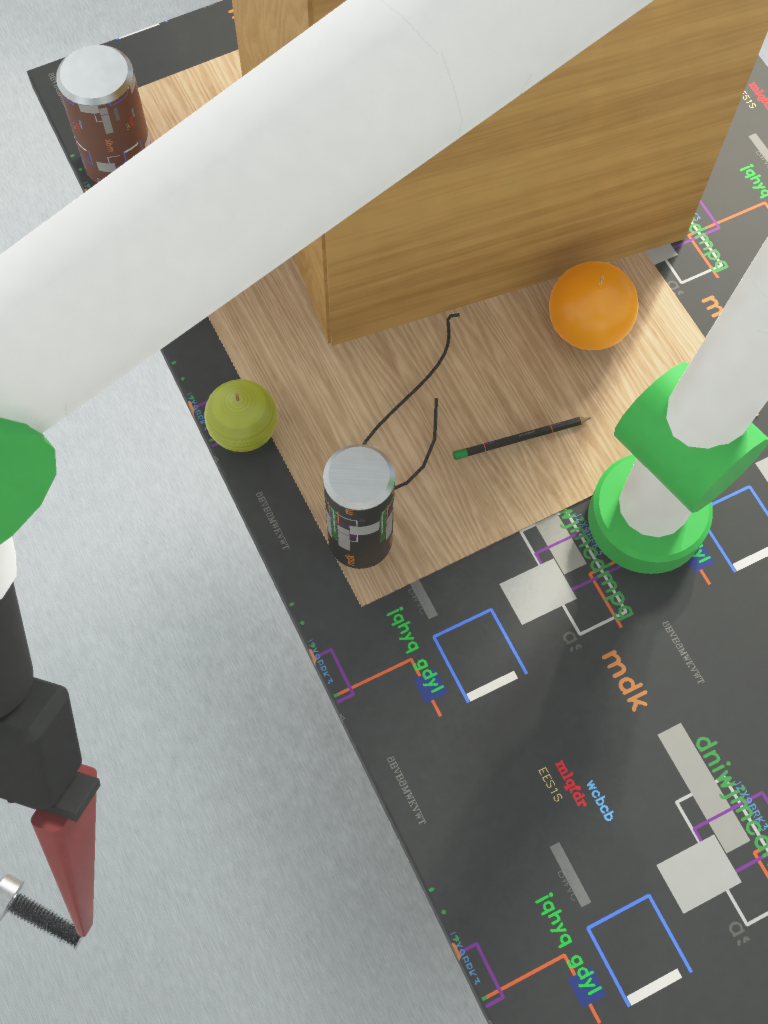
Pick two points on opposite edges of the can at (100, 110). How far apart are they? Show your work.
Real span: about 6.5 cm
Edges: (69, 121), (139, 98)
Apparent span = sqrt((139 - 69)^2 + (121 - 98)^2) = 74 px
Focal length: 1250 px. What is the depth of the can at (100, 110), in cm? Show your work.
Depth = focal length * real span / apparent span = 1250 * 6.5 / 74 = 109.8 cm
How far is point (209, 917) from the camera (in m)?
1.692
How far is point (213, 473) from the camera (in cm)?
194.5
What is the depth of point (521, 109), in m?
0.898
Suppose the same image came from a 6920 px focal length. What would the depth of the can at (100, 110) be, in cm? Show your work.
Depth = focal length * real span / apparent span = 6920 * 6.5 / 74 = 607.8 cm
